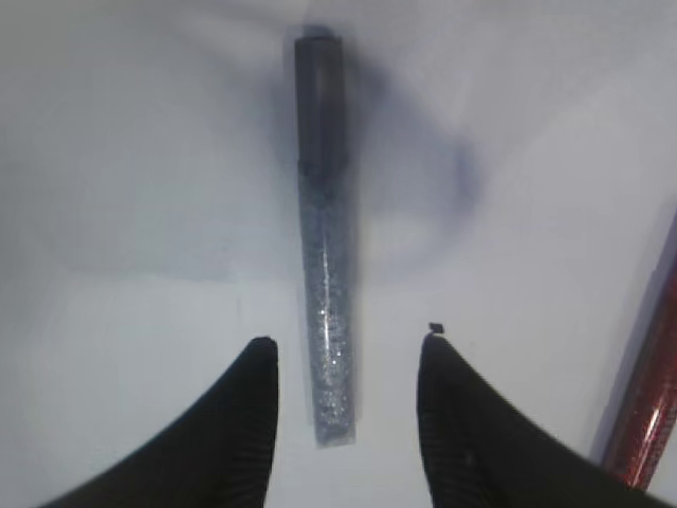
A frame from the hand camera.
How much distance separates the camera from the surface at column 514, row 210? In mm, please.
147 mm
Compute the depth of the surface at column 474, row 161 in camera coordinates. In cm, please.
14.2 cm
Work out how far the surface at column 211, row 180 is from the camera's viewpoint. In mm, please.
146 mm
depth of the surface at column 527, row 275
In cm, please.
15.6 cm
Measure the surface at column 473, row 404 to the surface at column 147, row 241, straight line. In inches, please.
4.2 in
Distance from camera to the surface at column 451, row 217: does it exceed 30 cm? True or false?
false
